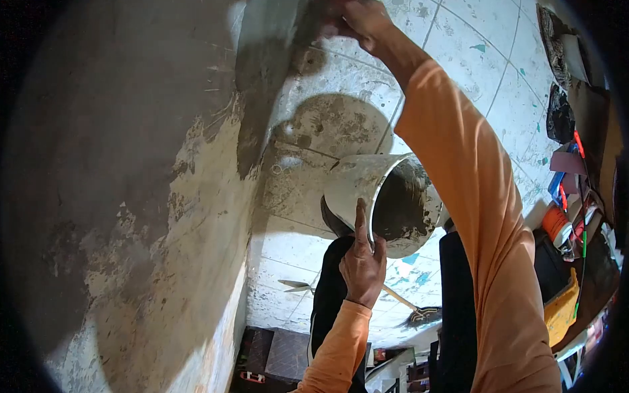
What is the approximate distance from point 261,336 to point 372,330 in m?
1.044

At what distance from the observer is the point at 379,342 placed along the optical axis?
1.720 m

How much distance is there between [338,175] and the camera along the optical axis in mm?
511

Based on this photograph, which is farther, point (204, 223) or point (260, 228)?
point (260, 228)

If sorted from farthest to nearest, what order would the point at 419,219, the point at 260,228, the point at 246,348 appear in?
the point at 246,348 > the point at 260,228 > the point at 419,219

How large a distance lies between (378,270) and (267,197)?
19.81 inches

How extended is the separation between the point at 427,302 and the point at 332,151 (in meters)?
1.320

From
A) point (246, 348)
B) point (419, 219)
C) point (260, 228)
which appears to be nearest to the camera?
point (419, 219)

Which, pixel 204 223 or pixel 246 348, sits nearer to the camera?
pixel 204 223

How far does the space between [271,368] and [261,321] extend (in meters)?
0.495

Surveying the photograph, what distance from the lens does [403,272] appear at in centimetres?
93.4

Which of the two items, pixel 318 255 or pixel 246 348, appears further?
pixel 246 348

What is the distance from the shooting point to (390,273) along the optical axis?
93.8 centimetres

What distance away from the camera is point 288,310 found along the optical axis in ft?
4.402

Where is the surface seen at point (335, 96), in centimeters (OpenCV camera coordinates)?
(5.7, -27.8, 52.4)

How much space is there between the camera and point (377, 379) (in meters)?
1.495

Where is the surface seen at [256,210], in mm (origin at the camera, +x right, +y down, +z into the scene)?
(-221, 51, 767)

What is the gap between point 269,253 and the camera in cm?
94.2

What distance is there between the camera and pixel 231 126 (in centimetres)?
27.7

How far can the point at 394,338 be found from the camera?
63.05 inches

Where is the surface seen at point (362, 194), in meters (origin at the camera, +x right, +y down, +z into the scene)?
(0.094, -0.005, 0.393)

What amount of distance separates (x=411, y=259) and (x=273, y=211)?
66.0 cm

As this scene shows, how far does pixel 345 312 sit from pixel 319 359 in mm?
110
